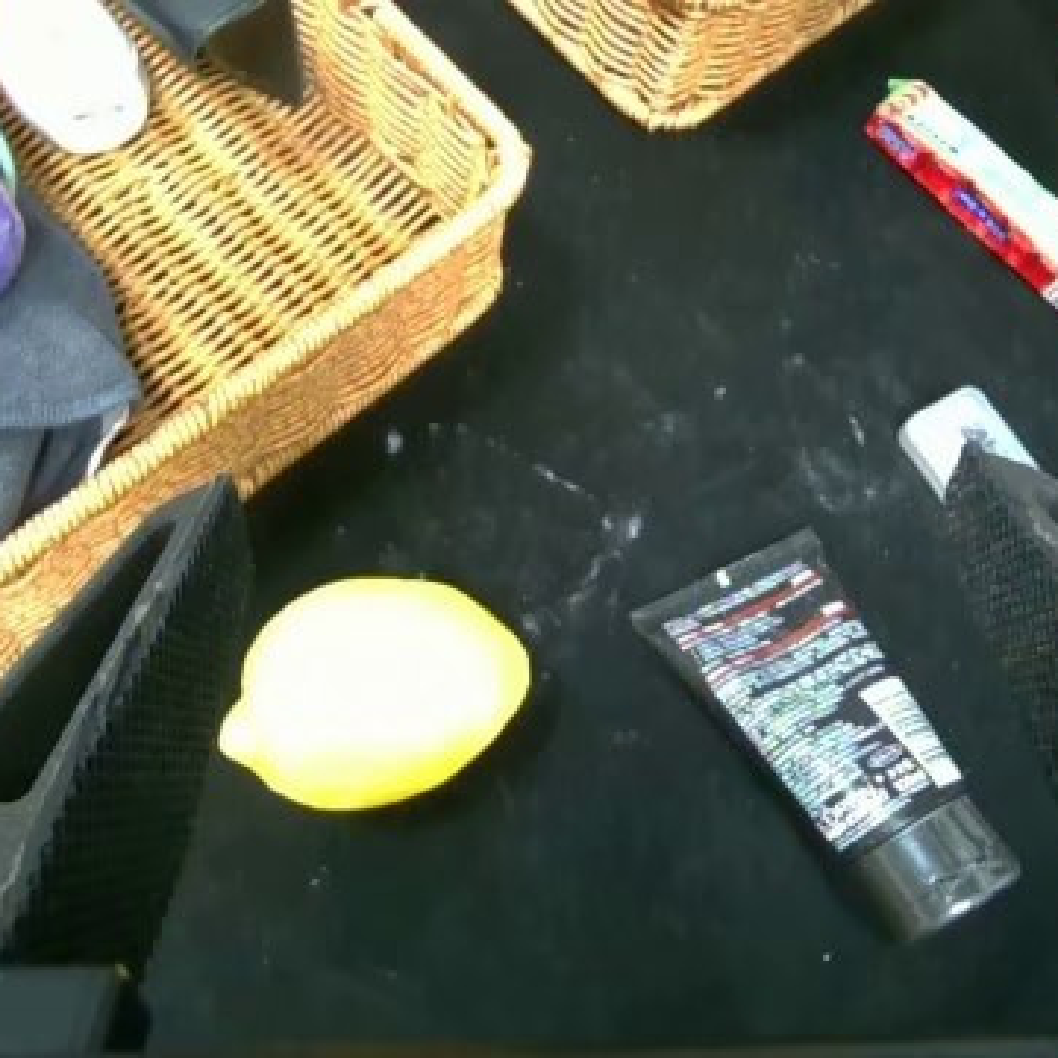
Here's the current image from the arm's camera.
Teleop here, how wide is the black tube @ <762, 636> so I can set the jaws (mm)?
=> Around 51 millimetres
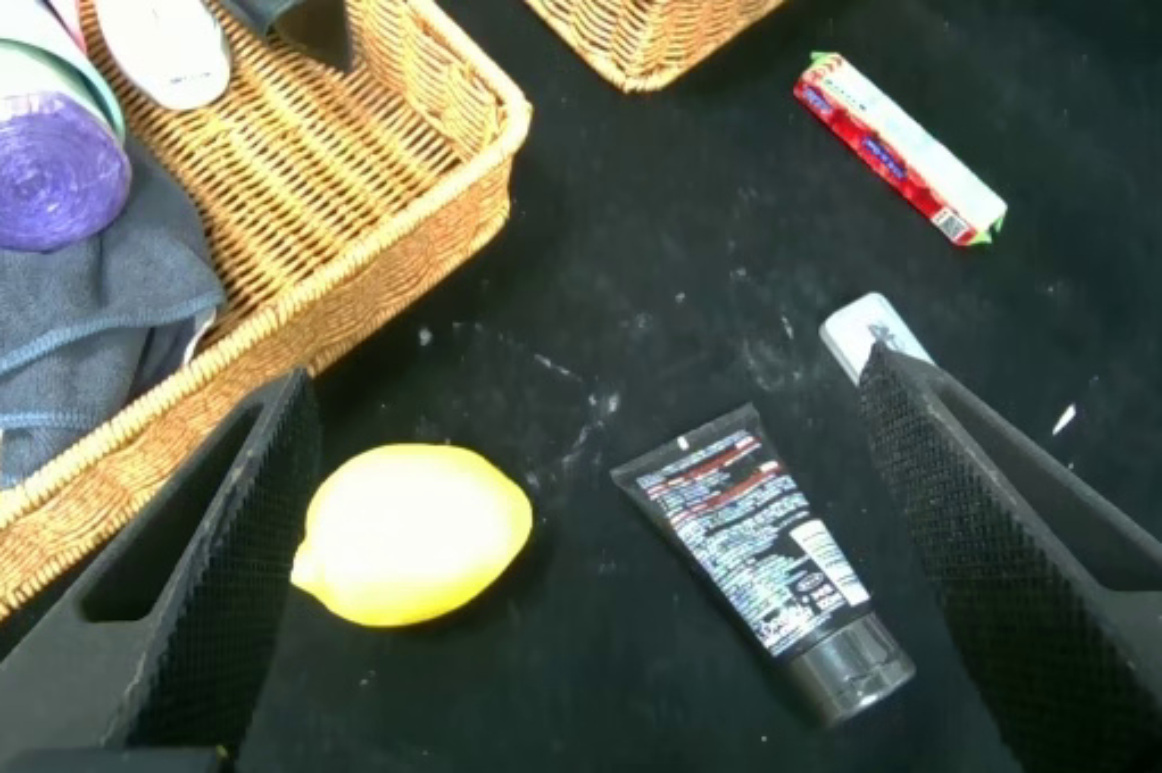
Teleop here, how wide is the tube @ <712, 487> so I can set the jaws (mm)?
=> Around 51 millimetres
